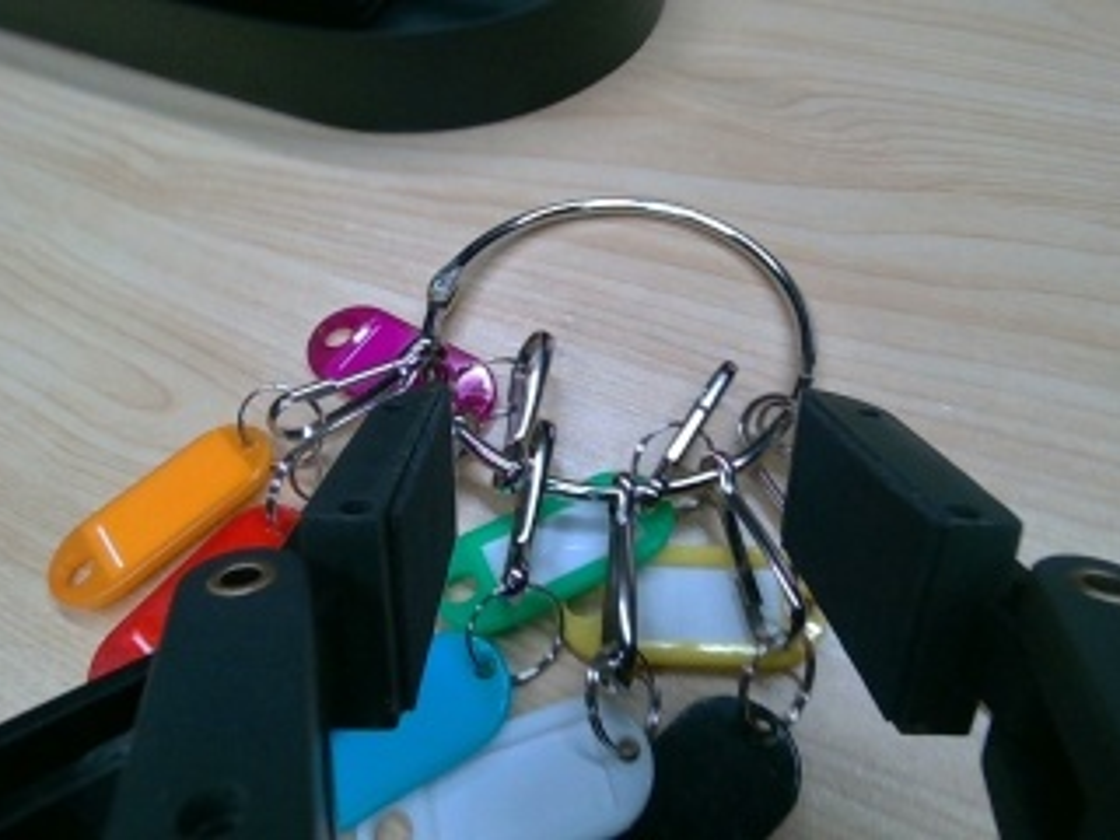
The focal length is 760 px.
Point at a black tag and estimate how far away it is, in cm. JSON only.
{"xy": [726, 761], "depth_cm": 11.9}
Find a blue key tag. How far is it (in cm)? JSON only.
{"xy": [386, 761], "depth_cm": 11.8}
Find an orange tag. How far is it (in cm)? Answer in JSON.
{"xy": [201, 484], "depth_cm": 14.9}
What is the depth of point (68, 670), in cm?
13.7
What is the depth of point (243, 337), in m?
0.177
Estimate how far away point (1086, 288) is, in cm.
17.4
